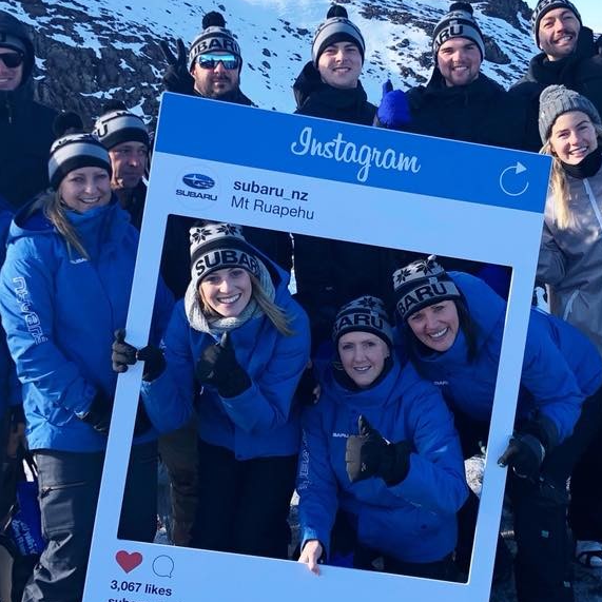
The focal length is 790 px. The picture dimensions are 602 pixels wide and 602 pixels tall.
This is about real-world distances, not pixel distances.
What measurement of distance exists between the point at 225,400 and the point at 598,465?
2.57 metres

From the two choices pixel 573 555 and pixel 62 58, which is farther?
pixel 62 58

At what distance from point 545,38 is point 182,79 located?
8.94ft

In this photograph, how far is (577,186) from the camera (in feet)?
15.7

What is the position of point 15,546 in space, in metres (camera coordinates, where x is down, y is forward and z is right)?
(1.40, 4.65, -1.63)

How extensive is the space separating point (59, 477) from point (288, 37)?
51144mm

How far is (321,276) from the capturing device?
5.09 metres

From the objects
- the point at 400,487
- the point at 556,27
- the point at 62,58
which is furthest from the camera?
the point at 62,58

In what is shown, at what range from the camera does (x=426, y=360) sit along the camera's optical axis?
171 inches

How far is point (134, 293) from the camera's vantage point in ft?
13.5

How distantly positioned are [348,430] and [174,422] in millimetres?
926

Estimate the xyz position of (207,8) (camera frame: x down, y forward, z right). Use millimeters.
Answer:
(-20138, 54229, -6442)

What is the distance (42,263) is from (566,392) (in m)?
2.89

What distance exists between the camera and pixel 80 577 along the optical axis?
4243mm

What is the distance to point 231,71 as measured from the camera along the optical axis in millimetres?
5563

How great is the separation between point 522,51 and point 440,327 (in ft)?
207

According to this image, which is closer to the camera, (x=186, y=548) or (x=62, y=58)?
(x=186, y=548)

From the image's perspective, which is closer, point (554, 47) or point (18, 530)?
point (18, 530)

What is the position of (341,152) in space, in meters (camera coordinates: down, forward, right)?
(-0.77, 4.08, 0.21)

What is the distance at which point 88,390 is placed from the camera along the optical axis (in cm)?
416

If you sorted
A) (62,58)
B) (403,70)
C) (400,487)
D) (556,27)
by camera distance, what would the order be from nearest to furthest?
(400,487) → (556,27) → (62,58) → (403,70)

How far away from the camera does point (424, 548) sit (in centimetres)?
435

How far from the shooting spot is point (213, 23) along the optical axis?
233 inches
